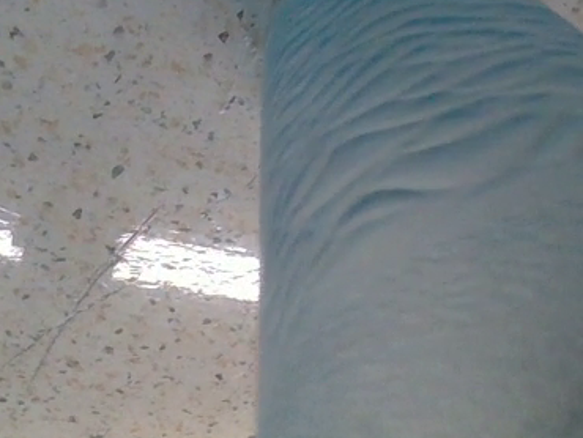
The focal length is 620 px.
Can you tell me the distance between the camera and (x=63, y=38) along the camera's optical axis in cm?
16.2

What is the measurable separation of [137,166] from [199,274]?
0.042 meters

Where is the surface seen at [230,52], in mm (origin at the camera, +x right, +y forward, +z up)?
(-16, 170, 44)

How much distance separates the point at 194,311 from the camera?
0.208 metres

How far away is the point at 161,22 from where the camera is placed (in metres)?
0.164

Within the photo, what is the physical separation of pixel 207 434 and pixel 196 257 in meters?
0.082

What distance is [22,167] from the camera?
0.579 ft

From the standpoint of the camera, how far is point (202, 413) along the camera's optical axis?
0.231 metres

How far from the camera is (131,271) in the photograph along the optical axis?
7.76 inches

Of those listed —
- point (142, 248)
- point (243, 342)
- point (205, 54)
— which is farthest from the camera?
point (243, 342)

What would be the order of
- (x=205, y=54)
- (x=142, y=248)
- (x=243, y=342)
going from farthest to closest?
(x=243, y=342)
(x=142, y=248)
(x=205, y=54)

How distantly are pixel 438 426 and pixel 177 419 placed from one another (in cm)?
18.9

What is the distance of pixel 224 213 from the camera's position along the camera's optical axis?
19.2cm

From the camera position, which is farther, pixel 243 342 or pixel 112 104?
pixel 243 342

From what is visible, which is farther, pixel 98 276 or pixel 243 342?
pixel 243 342

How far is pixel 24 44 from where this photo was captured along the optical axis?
0.162 meters

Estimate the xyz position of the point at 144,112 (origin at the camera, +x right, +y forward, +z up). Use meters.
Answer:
(-0.041, 0.174, 0.029)

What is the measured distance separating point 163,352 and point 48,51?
0.346ft

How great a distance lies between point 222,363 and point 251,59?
0.108 m

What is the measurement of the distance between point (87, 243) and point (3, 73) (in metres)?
0.054

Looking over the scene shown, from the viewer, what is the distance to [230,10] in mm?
165

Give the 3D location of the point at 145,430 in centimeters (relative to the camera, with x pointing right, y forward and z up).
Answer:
(-5.7, 23.1, -8.2)

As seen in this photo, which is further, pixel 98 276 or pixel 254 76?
pixel 98 276
